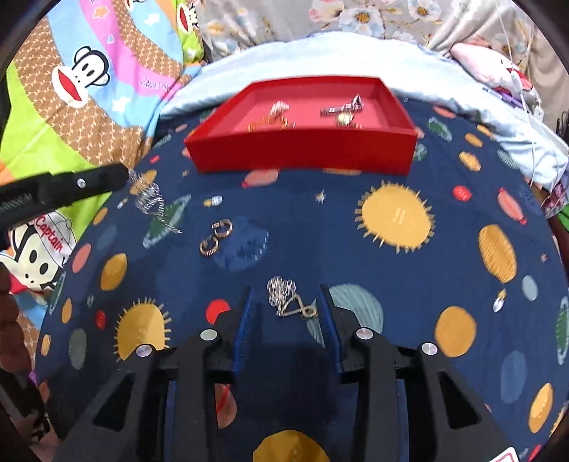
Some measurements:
* **estimated 3D distance, point [448, 213] to point [390, 299]:** 10.2 centimetres
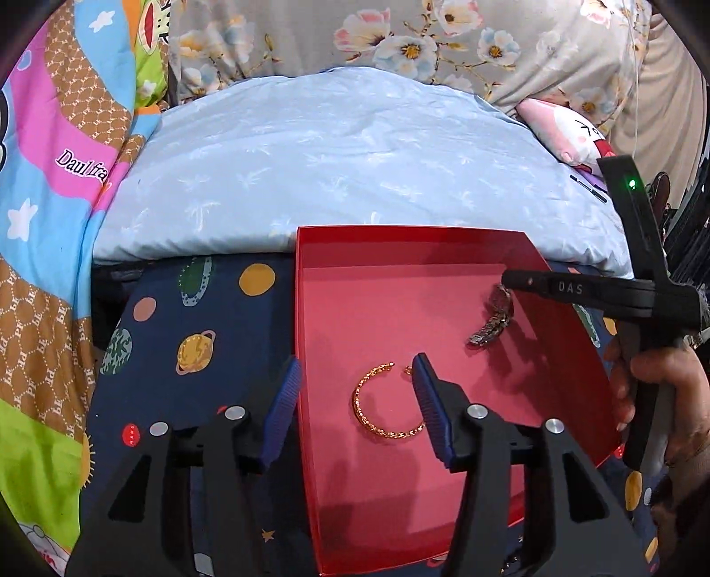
* **estimated 3D distance, point [377, 132] to point [490, 108]:** 68.2 centimetres
